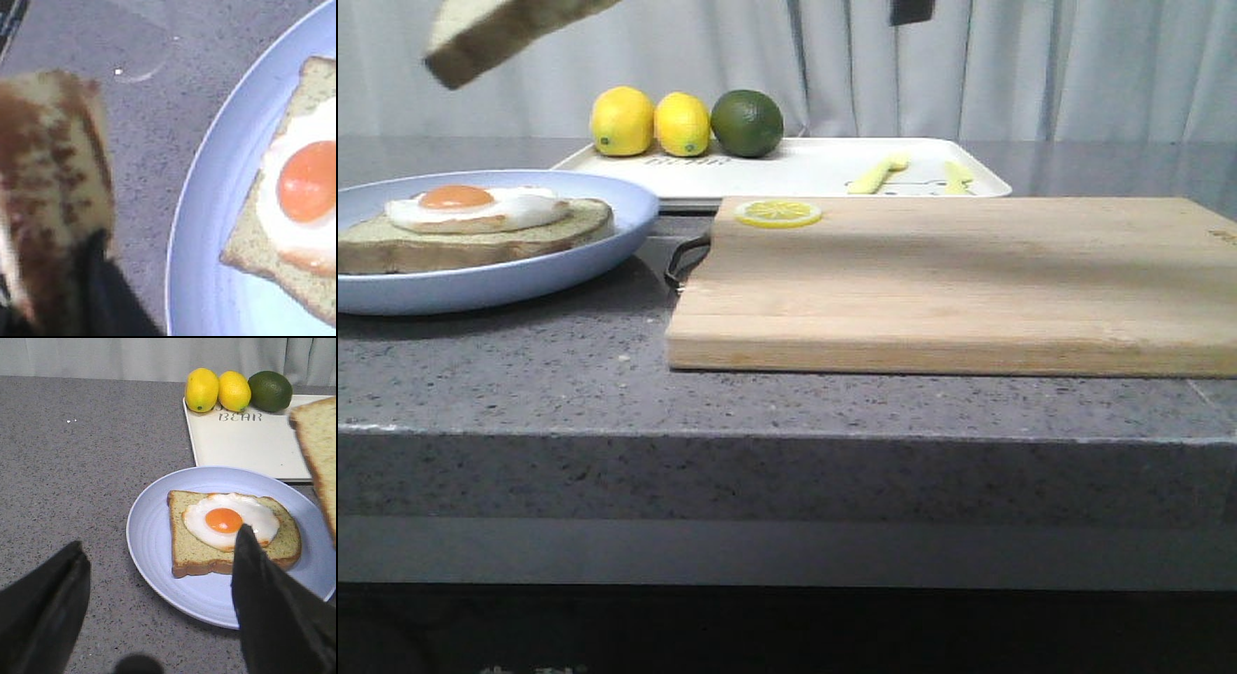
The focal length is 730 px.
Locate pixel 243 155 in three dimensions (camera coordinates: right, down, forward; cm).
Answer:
(4.2, -0.7, 42.5)

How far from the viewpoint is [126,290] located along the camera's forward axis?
4.11 inches

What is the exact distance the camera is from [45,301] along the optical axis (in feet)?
0.319

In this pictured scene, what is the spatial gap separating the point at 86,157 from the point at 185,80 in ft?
1.443

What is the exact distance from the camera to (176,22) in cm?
59.7

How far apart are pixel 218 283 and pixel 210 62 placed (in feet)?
0.593

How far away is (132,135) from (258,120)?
18.0 centimetres

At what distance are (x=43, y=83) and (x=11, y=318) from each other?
0.040 metres

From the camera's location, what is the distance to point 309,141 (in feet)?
1.146

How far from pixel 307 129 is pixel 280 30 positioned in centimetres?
13.1

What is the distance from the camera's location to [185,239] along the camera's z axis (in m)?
0.421

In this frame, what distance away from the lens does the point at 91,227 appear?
0.108 meters

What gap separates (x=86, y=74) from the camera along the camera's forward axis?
72.2cm

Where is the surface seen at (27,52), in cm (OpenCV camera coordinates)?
(-18.2, -15.1, 93.7)

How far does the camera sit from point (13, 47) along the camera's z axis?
100.5 centimetres

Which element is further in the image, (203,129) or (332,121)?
(203,129)

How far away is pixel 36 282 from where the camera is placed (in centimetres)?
9.8

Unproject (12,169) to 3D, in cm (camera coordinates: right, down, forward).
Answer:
(-2.3, 0.0, 10.5)

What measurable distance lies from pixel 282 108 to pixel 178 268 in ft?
0.342
